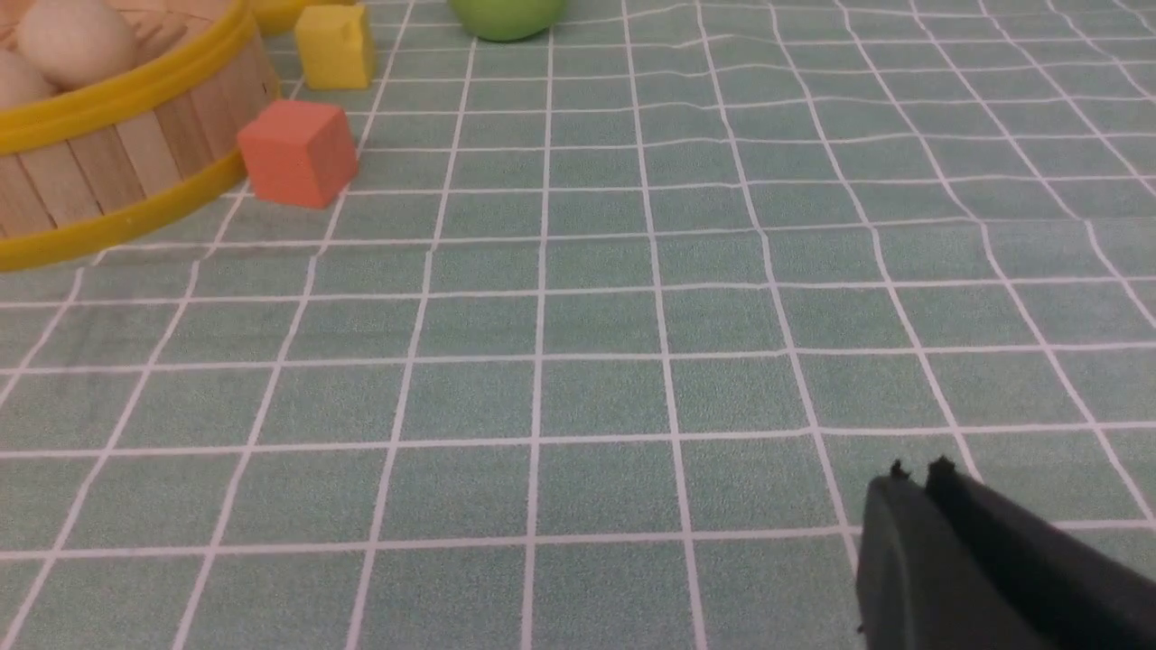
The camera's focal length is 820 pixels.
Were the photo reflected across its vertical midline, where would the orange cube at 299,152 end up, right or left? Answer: Right
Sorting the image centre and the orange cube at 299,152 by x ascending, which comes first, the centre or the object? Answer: The object
